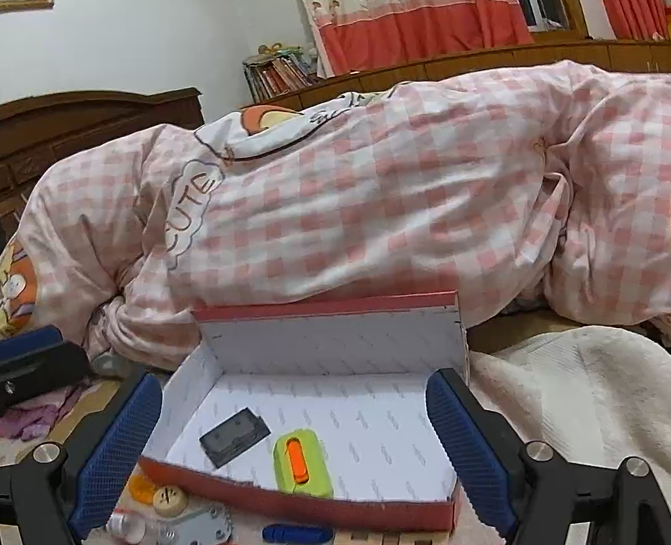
- Quick one: how much further out is pixel column 168, row 280 than pixel column 173, row 501?
(A) 639 mm
(B) 146 mm
(C) 305 mm
(D) 70 mm
- (B) 146 mm
- Where along the depth axis is pixel column 332, row 33, counting from the camera?
(A) 383 mm
(B) 2064 mm
(C) 1177 mm
(D) 671 mm
- (B) 2064 mm
- Depth-wise, how much farther is pixel column 107, row 102 than pixel column 100, row 369?
(A) 212 mm
(B) 390 mm
(C) 717 mm
- (C) 717 mm
- Camera distance of pixel column 33, row 318?
(A) 641 mm
(B) 390 mm
- (B) 390 mm
- So how far is pixel column 107, row 102 from pixel column 171, row 412?
(A) 819 mm
(B) 1404 mm
- (B) 1404 mm
- How far back from the lens is pixel column 171, row 412?
(A) 347 mm
(B) 222 mm
- (A) 347 mm
